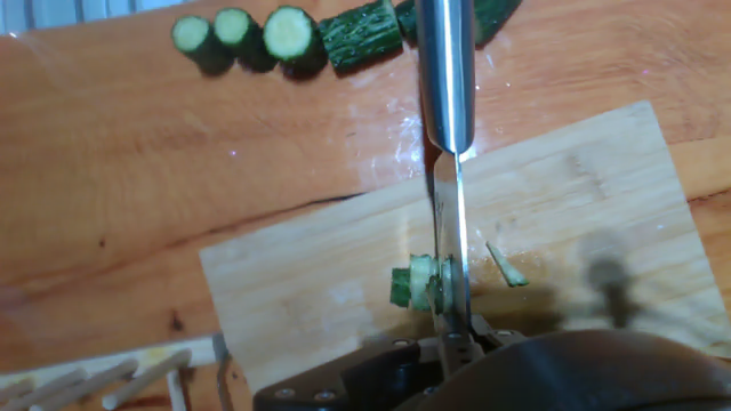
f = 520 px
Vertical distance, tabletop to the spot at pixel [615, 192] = 0.6 inches
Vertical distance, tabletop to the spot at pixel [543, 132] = 0.0 inches
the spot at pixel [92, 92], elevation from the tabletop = 0.0 inches
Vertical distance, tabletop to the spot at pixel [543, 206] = 0.6 inches
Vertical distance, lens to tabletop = 14.9 inches
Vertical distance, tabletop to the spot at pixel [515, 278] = 0.9 inches
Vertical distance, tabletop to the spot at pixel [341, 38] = 1.3 inches
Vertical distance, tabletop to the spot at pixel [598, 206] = 0.6 inches
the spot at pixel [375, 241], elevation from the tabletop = 0.6 inches
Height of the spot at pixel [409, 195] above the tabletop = 0.6 inches
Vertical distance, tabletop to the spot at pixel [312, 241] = 0.6 inches
